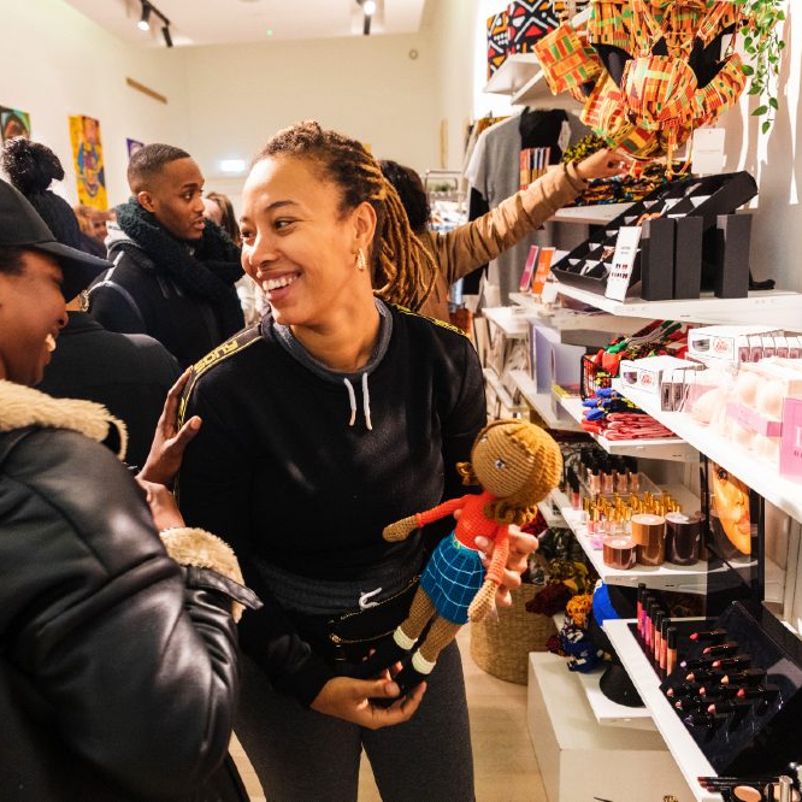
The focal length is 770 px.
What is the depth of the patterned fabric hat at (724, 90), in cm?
168.7
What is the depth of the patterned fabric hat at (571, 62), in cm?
194.8
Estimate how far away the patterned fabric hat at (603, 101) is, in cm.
184.7
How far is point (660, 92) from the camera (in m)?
1.688
